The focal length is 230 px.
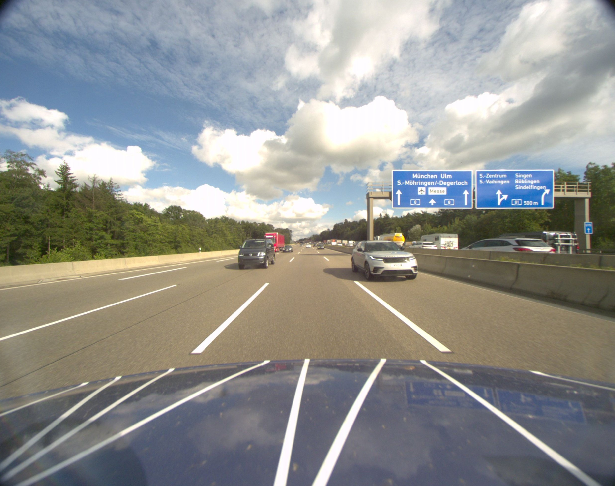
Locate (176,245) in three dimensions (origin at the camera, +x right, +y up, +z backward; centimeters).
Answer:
(-3955, -86, -6857)

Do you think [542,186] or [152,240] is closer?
[542,186]

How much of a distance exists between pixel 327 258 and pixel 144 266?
54.1 ft

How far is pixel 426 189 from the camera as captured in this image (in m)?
25.2

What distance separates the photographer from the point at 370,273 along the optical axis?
38.4 ft

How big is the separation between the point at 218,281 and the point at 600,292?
39.6 feet

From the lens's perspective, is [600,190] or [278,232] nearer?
[600,190]

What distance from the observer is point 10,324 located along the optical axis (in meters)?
5.23

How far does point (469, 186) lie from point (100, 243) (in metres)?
60.3

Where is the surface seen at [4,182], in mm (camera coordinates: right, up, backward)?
(-44453, 8867, -33402)

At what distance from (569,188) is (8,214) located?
73303 mm

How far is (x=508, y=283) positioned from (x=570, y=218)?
40.7 m

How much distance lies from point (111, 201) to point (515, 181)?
67.7m

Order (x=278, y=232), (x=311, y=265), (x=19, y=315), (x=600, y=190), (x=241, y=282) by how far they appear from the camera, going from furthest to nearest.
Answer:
(x=278, y=232)
(x=600, y=190)
(x=311, y=265)
(x=241, y=282)
(x=19, y=315)

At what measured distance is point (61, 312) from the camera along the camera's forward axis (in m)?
6.08

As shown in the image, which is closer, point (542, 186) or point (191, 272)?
point (191, 272)

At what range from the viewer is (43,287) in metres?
10.2

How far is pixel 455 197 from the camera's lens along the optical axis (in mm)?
25207

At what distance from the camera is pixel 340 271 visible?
1324 centimetres

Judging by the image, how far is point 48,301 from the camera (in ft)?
24.7

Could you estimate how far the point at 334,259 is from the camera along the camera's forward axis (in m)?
22.5

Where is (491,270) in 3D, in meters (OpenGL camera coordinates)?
(6.30, -0.94, -7.70)

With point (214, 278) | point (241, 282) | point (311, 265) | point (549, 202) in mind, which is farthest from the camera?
point (549, 202)
